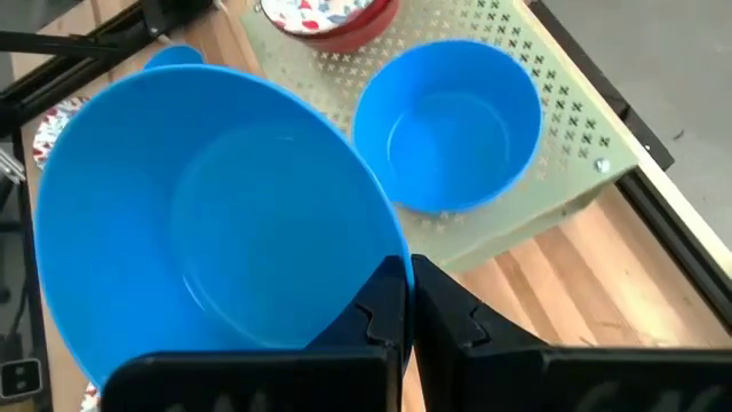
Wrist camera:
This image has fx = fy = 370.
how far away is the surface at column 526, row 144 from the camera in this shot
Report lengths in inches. 9.1 inches
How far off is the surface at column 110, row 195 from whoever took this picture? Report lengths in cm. 12.9 centimeters
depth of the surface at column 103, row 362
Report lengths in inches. 4.7 inches
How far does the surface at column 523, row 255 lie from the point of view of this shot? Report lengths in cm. 38.0 centimeters
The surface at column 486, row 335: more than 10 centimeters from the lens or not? no
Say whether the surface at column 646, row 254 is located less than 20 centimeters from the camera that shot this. no
